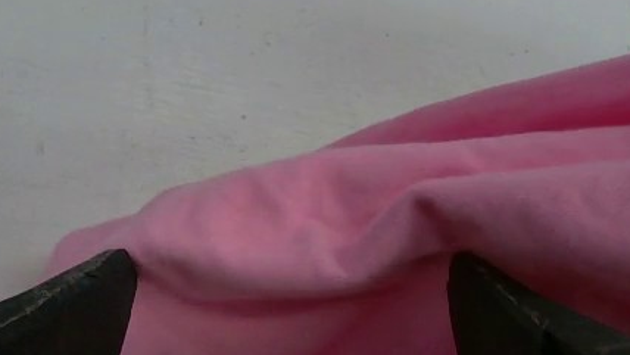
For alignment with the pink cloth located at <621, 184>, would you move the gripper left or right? right
